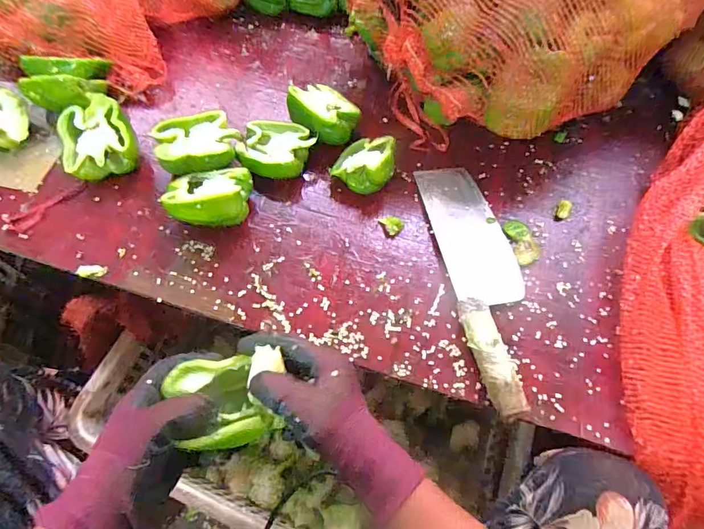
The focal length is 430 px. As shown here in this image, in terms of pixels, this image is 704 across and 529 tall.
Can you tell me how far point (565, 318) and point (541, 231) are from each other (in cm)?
11.6

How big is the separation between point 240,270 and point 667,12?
568 millimetres

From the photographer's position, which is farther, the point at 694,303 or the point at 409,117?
the point at 409,117

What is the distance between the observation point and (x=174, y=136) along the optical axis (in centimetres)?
52.7

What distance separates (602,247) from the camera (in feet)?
1.792

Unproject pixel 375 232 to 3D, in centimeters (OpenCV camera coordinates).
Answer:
(2.9, -4.0, 53.2)

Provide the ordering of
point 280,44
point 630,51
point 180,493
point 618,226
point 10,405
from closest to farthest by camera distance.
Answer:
point 10,405, point 180,493, point 630,51, point 618,226, point 280,44

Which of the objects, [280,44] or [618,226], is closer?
[618,226]

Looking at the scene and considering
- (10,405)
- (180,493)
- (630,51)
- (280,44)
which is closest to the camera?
(10,405)

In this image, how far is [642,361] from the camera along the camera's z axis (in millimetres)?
459

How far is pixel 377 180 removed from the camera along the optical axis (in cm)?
53.0

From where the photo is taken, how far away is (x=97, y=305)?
53.0cm

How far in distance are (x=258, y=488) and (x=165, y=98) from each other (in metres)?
0.577

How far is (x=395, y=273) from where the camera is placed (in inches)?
20.01

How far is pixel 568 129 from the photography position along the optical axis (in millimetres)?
641

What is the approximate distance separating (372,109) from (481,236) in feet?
0.832

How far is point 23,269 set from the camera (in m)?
0.775

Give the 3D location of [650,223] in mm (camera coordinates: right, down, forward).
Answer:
(357, -49, 510)

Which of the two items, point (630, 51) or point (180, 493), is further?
point (630, 51)

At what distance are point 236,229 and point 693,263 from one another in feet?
1.796

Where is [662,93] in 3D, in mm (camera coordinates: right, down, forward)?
(497, -274, 684)

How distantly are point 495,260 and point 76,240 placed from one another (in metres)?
0.507

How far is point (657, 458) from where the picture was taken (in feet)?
1.404
